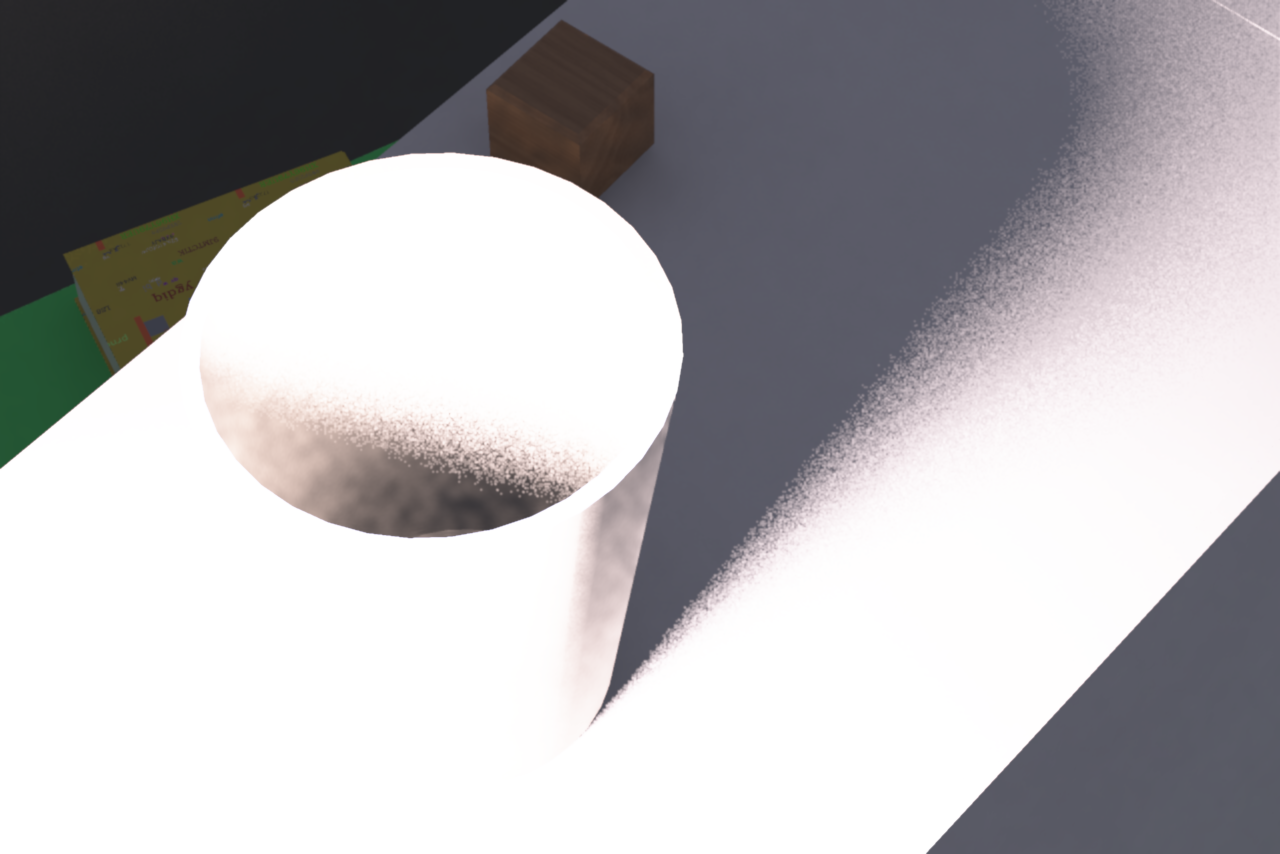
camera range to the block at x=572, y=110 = 59.9 cm
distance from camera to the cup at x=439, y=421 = 54.5 cm
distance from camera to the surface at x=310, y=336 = 51.8 cm
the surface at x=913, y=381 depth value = 59.0 cm
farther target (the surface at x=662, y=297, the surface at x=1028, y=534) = the surface at x=1028, y=534
